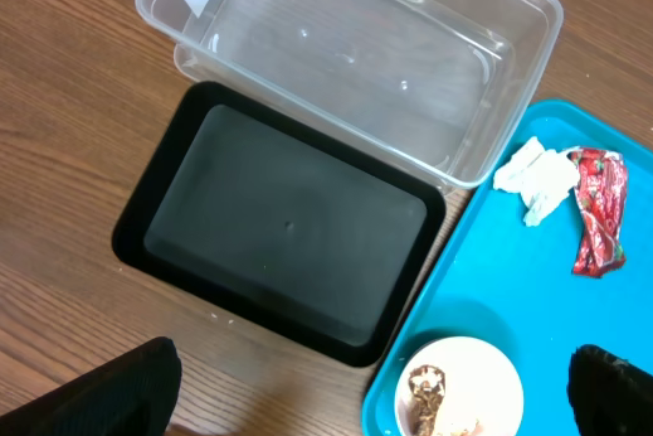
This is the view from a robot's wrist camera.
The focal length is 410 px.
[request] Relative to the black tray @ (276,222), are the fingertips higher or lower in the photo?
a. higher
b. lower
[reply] b
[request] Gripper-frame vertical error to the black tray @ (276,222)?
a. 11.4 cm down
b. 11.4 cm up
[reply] a
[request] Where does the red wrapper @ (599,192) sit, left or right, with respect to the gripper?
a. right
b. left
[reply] a
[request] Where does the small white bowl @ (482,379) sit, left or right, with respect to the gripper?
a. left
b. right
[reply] b
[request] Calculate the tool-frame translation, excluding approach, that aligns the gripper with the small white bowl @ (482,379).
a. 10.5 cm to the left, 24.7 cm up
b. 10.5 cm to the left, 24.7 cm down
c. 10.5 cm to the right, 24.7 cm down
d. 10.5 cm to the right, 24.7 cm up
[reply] c
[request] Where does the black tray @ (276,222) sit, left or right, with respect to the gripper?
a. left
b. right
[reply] a
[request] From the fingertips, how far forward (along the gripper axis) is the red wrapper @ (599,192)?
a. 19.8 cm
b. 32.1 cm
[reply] b
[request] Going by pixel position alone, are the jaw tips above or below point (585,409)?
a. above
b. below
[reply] a
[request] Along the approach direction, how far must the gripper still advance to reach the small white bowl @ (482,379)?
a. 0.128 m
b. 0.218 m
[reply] b
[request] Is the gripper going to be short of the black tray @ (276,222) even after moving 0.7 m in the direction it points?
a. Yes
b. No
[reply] b
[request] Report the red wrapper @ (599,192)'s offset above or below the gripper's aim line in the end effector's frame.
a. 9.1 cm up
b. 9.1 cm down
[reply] b
